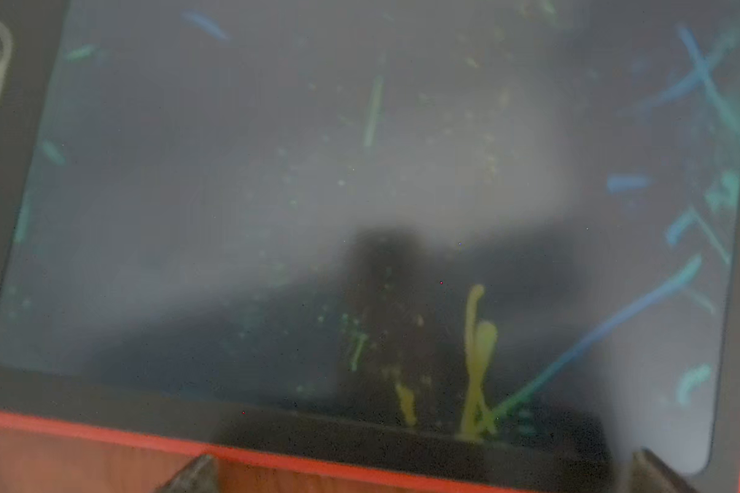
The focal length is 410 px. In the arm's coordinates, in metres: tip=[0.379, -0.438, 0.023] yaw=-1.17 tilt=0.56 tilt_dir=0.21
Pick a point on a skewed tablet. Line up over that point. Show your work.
Skewed tablet: at (357, 139)
Spot straight below the gripper: (426, 463)
Offset right in the picture: about -0.017 m
Offset up in the picture: about 0.072 m
Picture right, in the arm's axes = (cos(yaw), sin(yaw)) = (cos(-1.17), sin(-1.17)) = (0.390, -0.921)
Picture up, in the arm's axes = (-sin(yaw), cos(yaw)) = (0.921, 0.390)
Move = offset right * picture right + offset up * picture up = -0.017 * (0.390, -0.921) + 0.072 * (0.921, 0.390) = (0.060, 0.044) m
Target = tip + move = (0.379, -0.438) + (0.060, 0.044) = (0.439, -0.394) m
Length of the move = sqrt(0.060^2 + 0.044^2) = 0.074 m
Already lined up (within 0.02 m)? 0.074 >= 0.02, so no
